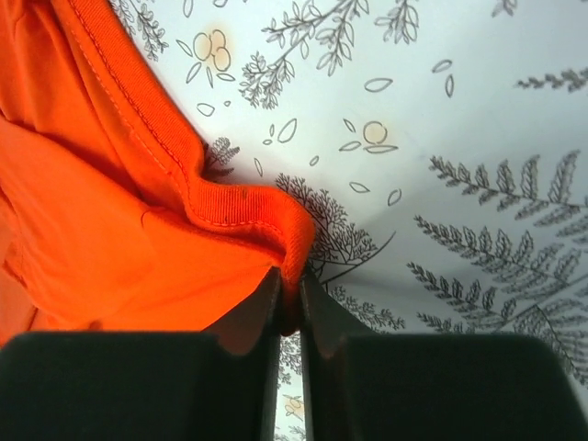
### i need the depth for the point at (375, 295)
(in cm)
Approx. 13.7 centimetres

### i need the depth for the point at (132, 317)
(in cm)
Approx. 24.4 centimetres

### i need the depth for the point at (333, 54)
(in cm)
Approx. 10.7 centimetres

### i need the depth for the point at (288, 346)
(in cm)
Approx. 18.0 centimetres

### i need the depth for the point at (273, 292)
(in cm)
Approx. 11.3 centimetres

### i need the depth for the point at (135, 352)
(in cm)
Approx. 3.3 centimetres

